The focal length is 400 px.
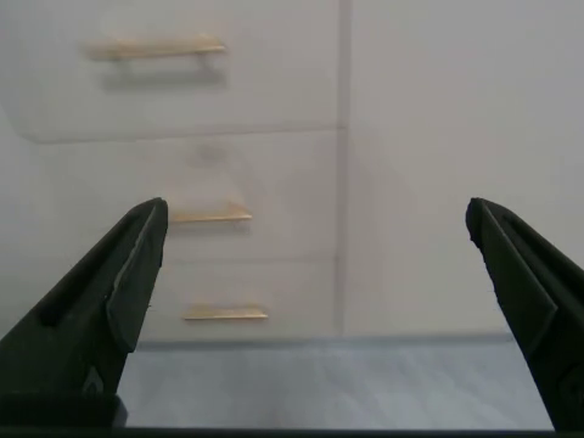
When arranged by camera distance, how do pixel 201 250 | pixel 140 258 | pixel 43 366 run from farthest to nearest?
1. pixel 201 250
2. pixel 140 258
3. pixel 43 366

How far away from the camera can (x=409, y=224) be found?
25.07 inches

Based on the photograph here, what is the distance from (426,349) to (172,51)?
0.699 meters

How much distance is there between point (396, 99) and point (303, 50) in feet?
0.433

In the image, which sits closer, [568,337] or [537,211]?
[568,337]

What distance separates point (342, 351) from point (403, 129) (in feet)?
1.556

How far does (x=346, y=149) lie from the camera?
0.542m

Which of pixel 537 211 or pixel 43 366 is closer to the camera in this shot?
pixel 43 366

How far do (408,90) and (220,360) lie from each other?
60.8 centimetres

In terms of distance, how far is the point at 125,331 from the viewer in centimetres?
9.0

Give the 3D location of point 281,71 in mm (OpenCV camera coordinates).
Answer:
(-12, -176, 471)

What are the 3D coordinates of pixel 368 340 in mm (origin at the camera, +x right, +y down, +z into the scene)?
(156, 249, 821)

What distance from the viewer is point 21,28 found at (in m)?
0.431

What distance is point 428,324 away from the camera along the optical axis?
0.827m

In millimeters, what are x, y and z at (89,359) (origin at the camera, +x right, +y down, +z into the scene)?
(-39, 27, 76)

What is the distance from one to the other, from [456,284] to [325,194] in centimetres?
33.6

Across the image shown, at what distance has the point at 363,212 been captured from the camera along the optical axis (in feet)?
2.016

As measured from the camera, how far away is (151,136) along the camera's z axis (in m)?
0.519

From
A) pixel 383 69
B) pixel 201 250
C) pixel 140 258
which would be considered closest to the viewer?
pixel 140 258

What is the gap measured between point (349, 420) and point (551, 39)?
646mm

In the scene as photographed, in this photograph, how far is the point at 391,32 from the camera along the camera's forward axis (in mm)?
448

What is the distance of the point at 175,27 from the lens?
1.424 ft
